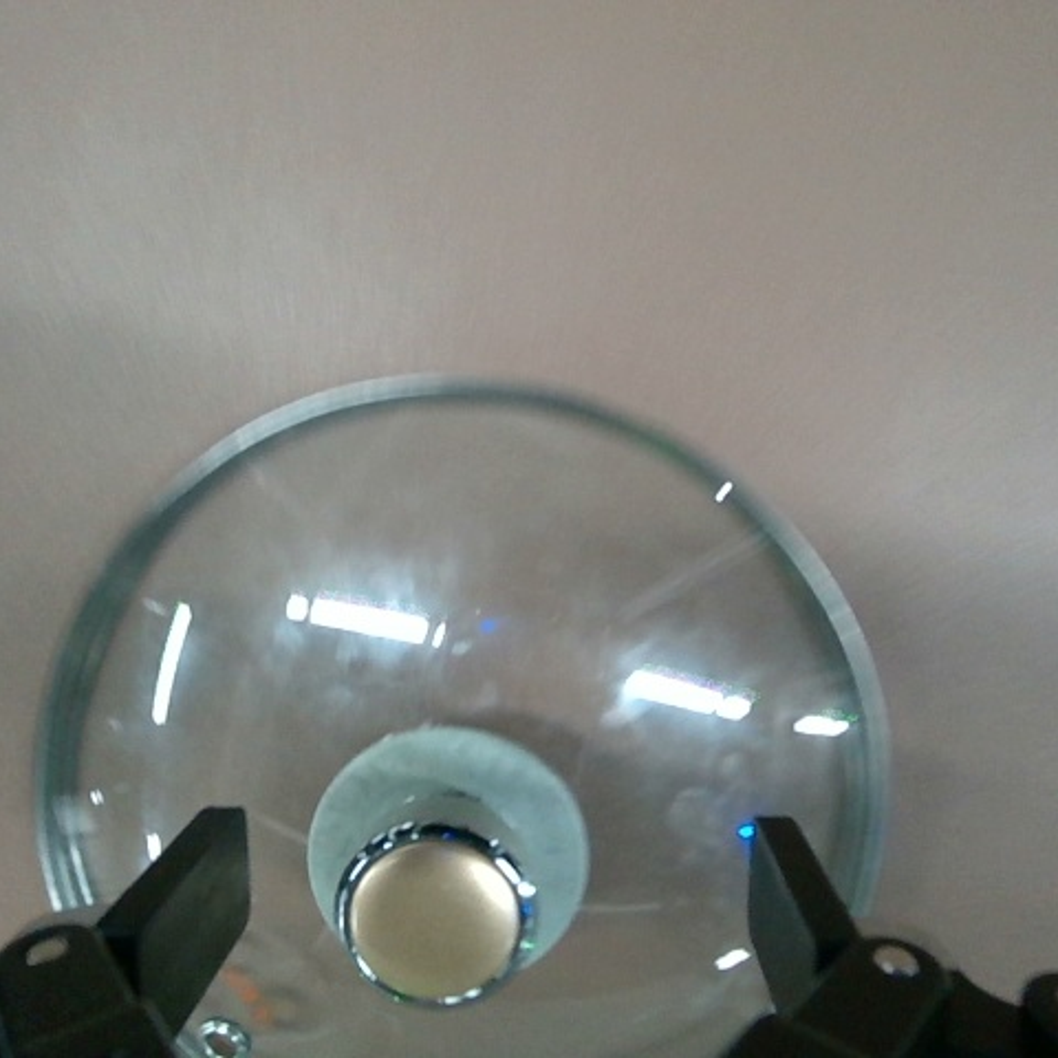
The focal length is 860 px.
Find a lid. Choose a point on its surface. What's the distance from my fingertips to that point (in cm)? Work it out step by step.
Where the fingertips would meet: pixel (499, 861), depth ≈ 16.4 cm
Lid: pixel (499, 660), depth ≈ 24.2 cm
Ahead = object depth - fingertip depth = 24.2 - 16.4 = 7.8 cm
Right of the fingertips ≈ -0.5 cm
Down from the fingertips ≈ -2.8 cm
Total distance = √(ahead² + right² + down²) = √(7.8² + (-0.5)² + (-2.8)²) = 8.3 cm
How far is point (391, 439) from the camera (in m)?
0.236
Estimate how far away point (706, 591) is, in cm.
24.2
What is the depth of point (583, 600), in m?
0.241
